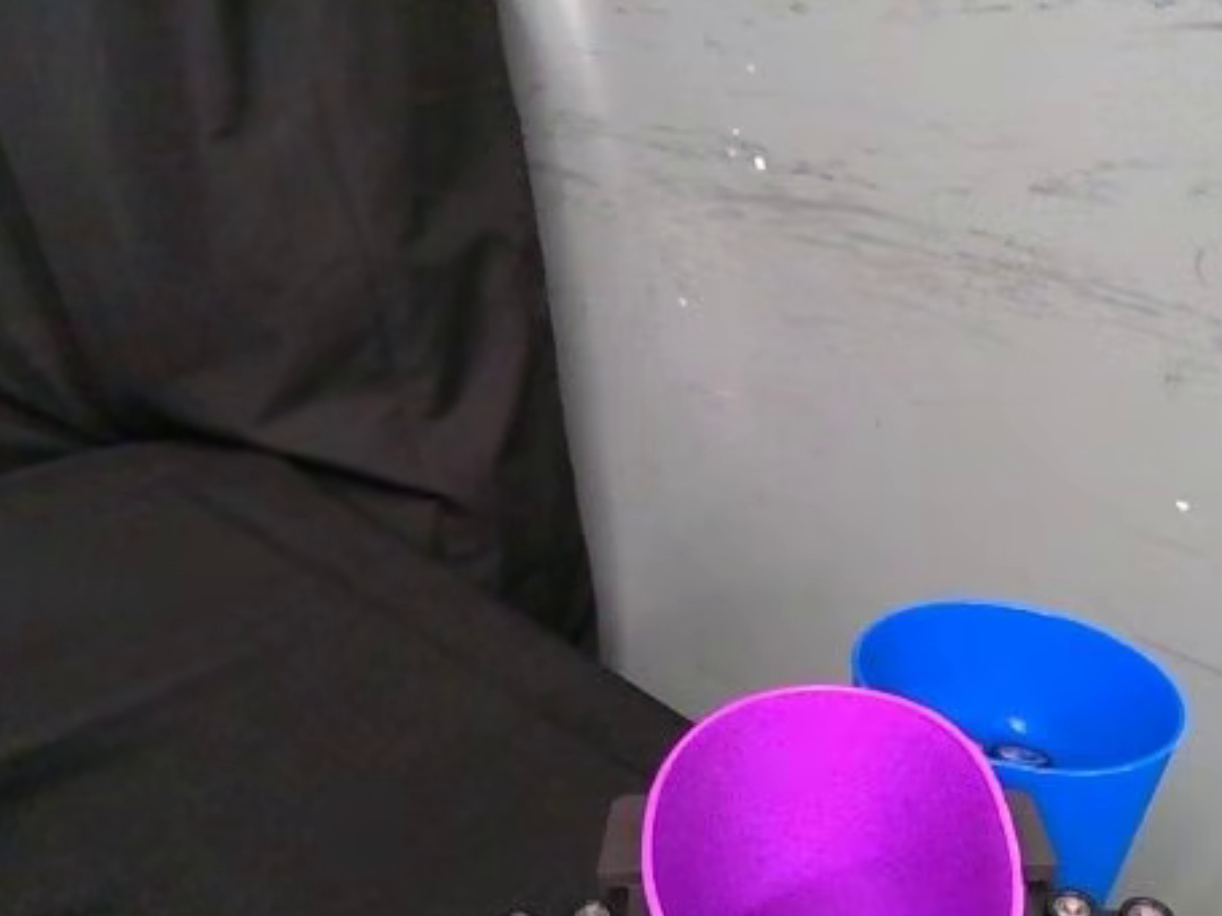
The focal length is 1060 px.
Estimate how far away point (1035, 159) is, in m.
0.558
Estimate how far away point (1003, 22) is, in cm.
54.6
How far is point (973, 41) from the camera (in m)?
0.562
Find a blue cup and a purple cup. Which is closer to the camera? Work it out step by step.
Blue cup: at (1078, 721), depth ≈ 28.4 cm
Purple cup: at (833, 866), depth ≈ 17.1 cm
Depths: 17.1 < 28.4
Closer: purple cup
